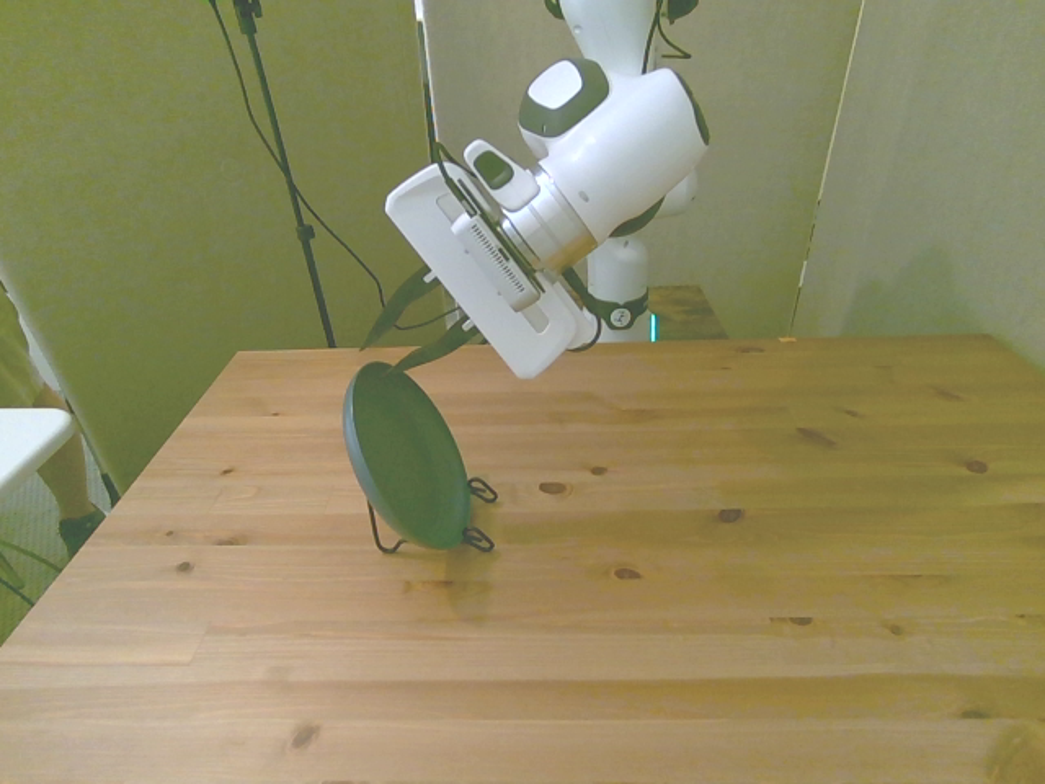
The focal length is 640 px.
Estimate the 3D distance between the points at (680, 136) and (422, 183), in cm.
21.0
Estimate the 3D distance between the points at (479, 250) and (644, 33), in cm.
33.4
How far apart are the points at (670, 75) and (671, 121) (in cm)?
4.1
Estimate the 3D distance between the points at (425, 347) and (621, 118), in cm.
24.9
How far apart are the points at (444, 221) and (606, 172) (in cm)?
14.0
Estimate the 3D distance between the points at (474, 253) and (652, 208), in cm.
19.9
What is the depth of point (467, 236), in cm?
54.0
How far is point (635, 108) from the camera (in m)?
0.492
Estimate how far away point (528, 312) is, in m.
0.553
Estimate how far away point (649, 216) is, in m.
0.629
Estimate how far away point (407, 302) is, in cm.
56.2
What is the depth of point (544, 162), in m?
0.516
